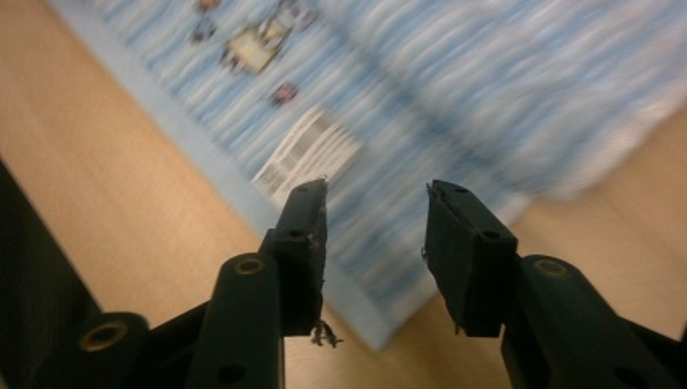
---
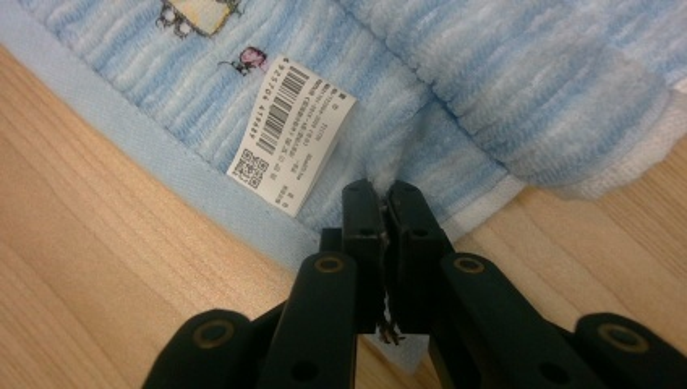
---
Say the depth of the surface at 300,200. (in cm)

9.4 centimetres

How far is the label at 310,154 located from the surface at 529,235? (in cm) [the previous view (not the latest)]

9.4 centimetres

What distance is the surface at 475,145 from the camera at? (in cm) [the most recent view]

9.6 centimetres

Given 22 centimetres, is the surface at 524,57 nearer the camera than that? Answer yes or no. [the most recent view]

yes

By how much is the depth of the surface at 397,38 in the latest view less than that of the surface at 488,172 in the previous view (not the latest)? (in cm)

4.7 centimetres

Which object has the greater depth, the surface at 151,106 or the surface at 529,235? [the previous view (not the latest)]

the surface at 151,106

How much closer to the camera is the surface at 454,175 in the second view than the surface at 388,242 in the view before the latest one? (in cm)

4.6 centimetres

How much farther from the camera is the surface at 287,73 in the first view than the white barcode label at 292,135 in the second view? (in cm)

6.4 centimetres

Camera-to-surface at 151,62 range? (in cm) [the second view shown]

11.8 centimetres

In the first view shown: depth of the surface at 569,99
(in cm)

15.0 centimetres

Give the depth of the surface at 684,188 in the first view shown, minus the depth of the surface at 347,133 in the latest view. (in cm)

4.4 centimetres

